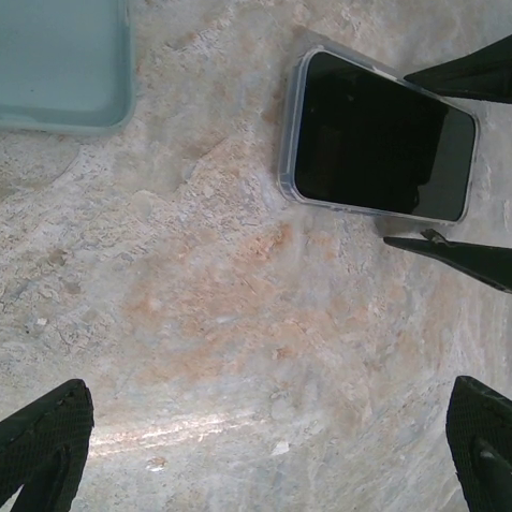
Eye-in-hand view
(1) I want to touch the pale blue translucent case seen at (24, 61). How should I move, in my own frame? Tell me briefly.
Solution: The fingertips need to go 86mm to the left, 67mm up and 91mm forward.
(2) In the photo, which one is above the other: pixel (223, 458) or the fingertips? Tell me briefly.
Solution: The fingertips appear above pixel (223, 458) in the photo.
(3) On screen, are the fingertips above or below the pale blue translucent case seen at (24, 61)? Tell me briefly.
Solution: In the photo, the fingertips are below the pale blue translucent case seen at (24, 61).
